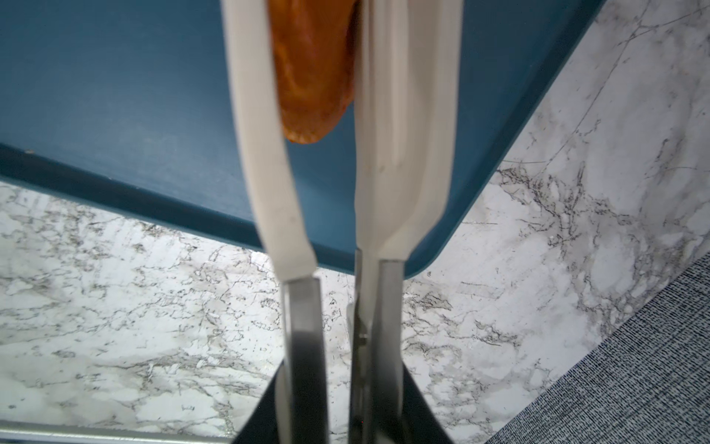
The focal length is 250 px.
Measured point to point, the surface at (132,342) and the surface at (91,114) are 138 mm apart.
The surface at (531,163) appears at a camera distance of 184 mm.
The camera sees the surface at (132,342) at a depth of 166 mm.
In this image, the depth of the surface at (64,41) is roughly 97 mm.
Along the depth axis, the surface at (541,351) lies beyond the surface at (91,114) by 208 mm.
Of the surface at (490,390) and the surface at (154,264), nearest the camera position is the surface at (154,264).
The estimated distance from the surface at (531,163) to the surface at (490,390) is 296 mm.
